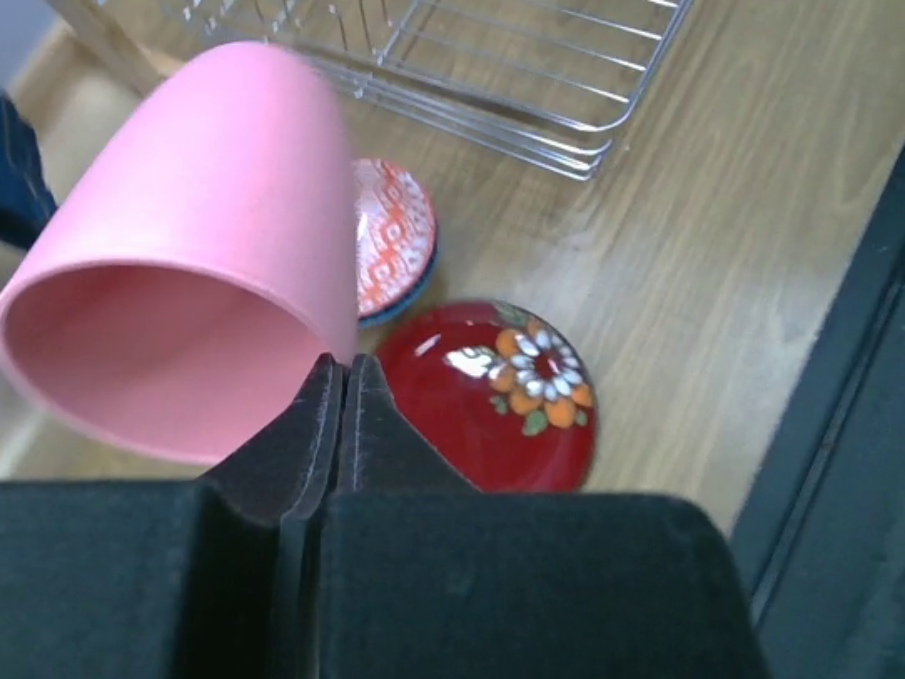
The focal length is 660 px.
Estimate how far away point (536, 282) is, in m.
0.47
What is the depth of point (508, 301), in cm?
47.2
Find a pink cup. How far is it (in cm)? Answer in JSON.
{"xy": [191, 246], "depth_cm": 11.6}
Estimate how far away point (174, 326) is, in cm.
17.7
